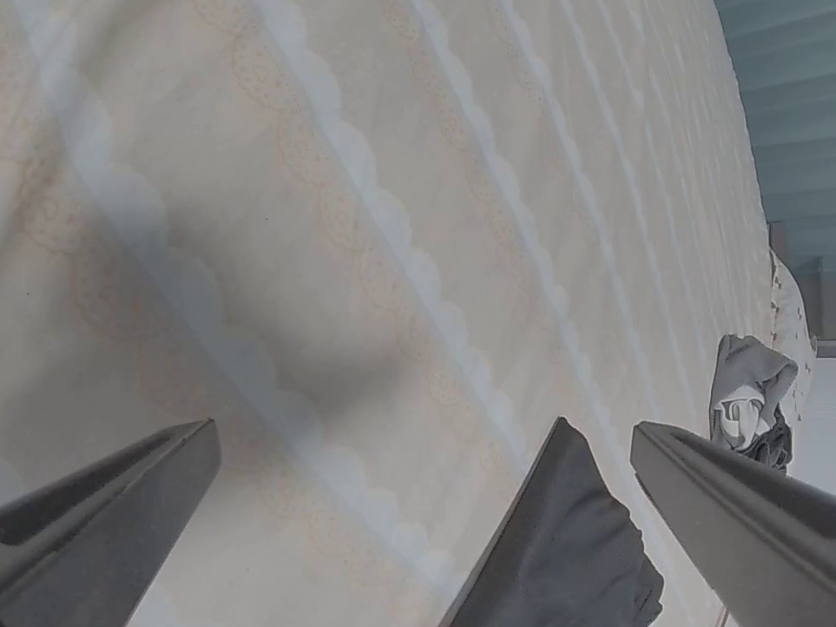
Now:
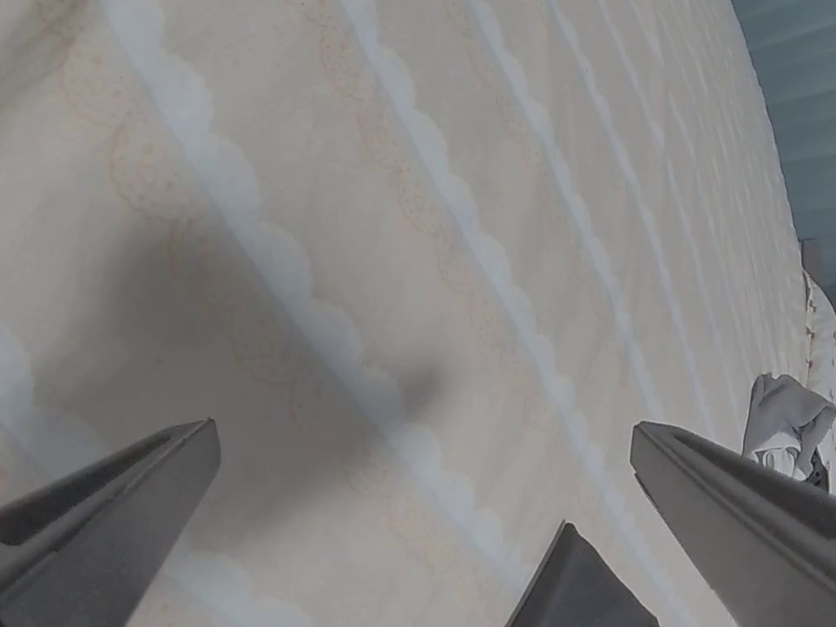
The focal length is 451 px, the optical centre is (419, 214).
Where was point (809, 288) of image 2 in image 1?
[775, 266]
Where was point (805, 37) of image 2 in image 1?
[779, 28]
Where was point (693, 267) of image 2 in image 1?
[665, 219]
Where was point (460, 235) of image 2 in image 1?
[482, 154]
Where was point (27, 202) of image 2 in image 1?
[167, 83]
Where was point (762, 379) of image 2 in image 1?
[728, 338]
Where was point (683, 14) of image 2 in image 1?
out of view
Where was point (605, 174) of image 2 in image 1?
[592, 125]
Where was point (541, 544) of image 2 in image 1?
[542, 434]
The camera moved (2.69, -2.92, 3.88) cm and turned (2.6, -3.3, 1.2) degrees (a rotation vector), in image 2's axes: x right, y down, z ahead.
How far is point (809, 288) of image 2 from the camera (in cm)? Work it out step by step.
Match in image 1: (775, 266)
Lens distortion: too large to triangulate
Estimated depth ≈ 107.2 cm
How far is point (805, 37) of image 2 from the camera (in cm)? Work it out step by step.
Match in image 1: (779, 28)
Lens distortion: too large to triangulate
Estimated depth ≈ 102.6 cm
